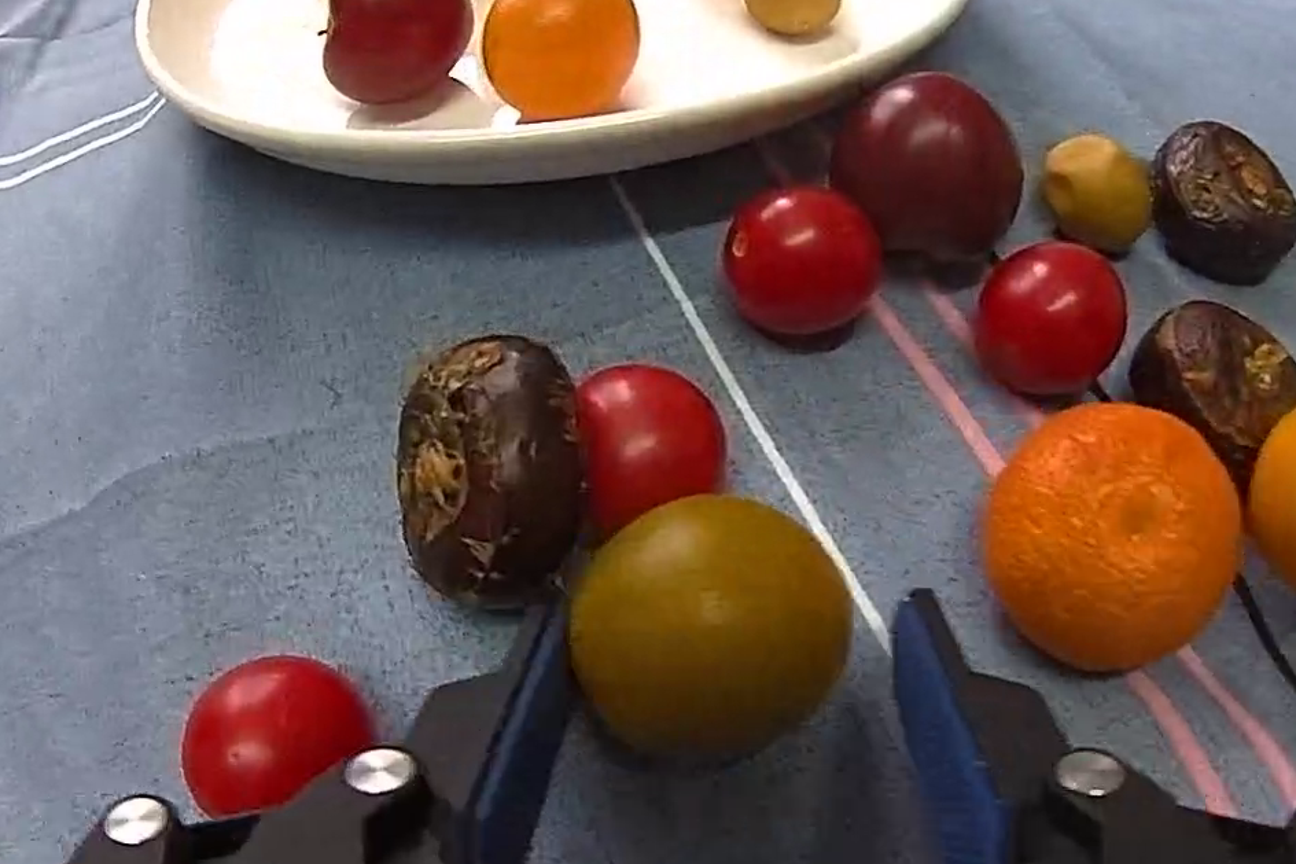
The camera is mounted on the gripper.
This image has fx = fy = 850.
If the small orange seen at (1114,514) were moved to the other side of the red tomato seen at (801,258), which way would it travel in the picture, right or left?
left

Measuring how far the red tomato seen at (801,258) is from the small orange seen at (1114,514), with the tape's end hooked on the red tomato seen at (801,258), which way does the tape run across the photo: right or left?
right

